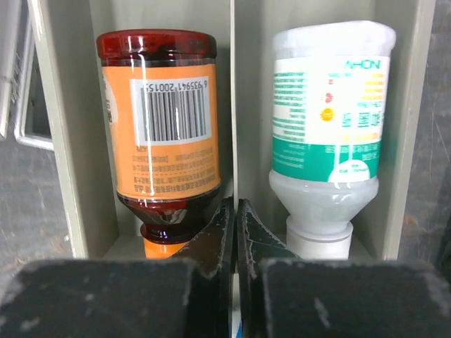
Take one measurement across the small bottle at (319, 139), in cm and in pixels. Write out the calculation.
True size ≈ 4.2 cm
Opposite edges: (273, 138), (379, 141)
Size in pixels = √((379 - 273)² + (141 - 138)²) = 106 px
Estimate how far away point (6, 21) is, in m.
0.191
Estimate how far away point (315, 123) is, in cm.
11.5
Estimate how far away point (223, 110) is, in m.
0.142
